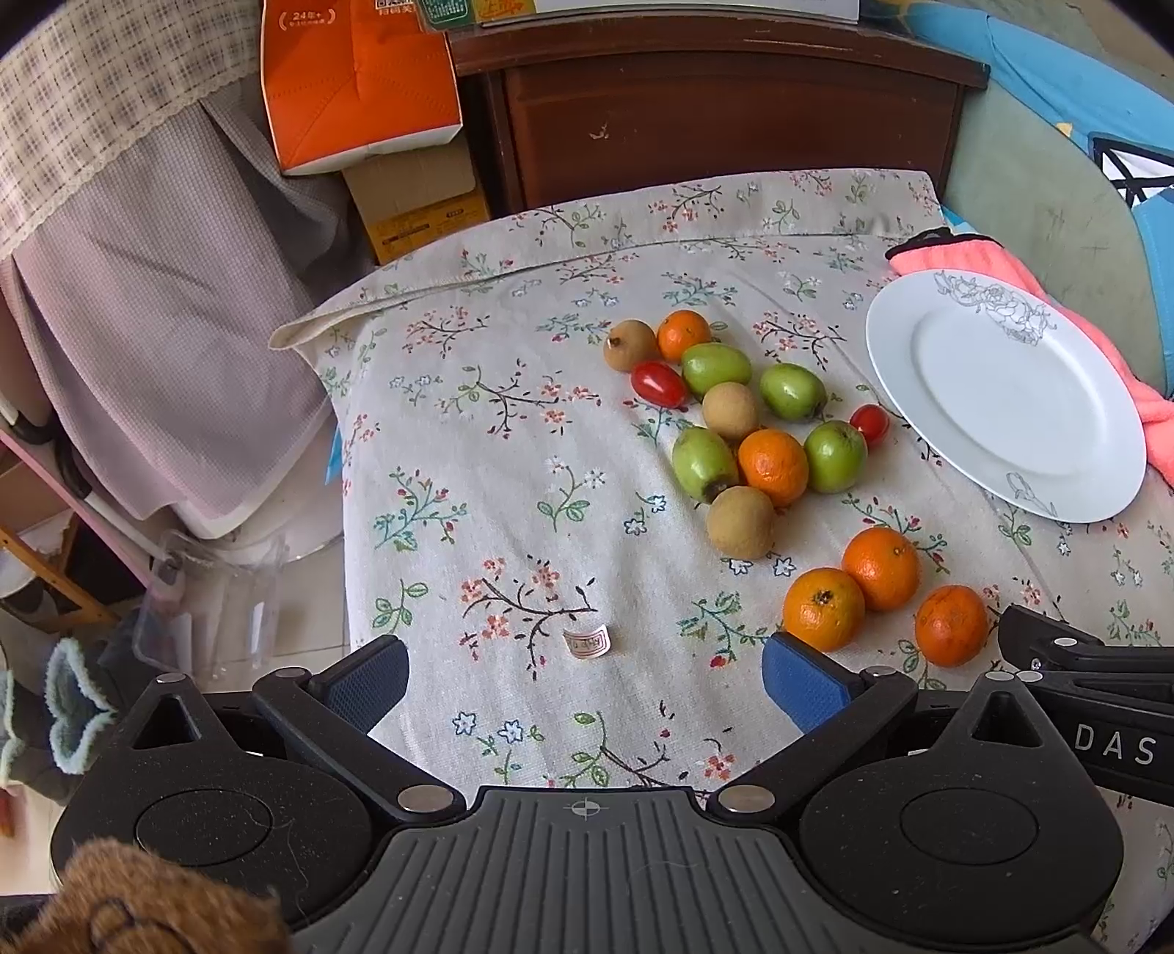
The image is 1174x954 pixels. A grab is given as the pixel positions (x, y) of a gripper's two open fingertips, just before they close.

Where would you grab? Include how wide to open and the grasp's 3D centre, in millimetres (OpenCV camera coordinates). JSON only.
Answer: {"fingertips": [[905, 585], [980, 685]], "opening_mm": 54, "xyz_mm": [143, 51, 183]}

